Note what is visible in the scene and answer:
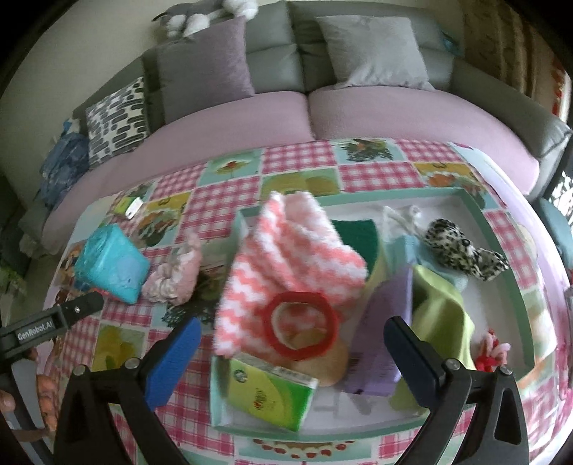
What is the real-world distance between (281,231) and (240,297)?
0.07m

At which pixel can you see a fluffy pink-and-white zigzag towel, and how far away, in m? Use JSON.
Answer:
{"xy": [287, 261], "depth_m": 0.178}

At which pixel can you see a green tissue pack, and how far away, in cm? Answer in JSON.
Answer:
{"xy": [269, 393], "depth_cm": 13.3}

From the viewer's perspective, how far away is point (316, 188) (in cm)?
30.1

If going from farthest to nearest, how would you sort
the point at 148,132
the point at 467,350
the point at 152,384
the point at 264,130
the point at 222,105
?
the point at 148,132
the point at 222,105
the point at 264,130
the point at 467,350
the point at 152,384

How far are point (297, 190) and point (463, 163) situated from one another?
31.0cm

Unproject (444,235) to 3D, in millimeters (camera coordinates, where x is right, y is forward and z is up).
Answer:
(142, 167, 16)

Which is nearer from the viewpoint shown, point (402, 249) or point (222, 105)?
point (402, 249)

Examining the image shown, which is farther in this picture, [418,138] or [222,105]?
[222,105]

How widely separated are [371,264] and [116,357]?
327 millimetres

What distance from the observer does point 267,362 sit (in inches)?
6.56

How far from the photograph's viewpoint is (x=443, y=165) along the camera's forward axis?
285mm

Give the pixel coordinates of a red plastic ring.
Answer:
[301, 326]

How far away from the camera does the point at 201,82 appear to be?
603mm

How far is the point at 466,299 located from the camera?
0.540ft

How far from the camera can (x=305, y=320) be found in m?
0.18

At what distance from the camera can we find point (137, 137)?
29.50 inches

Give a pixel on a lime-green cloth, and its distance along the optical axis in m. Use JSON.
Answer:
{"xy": [441, 311], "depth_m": 0.121}

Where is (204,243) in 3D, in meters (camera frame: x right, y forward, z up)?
(-0.114, 0.277, 0.012)

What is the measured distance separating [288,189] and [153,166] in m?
0.46

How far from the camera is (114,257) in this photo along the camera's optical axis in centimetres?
20.2

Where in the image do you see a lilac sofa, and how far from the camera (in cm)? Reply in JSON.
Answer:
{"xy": [251, 114], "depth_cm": 54.9}

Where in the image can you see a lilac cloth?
(383, 322)
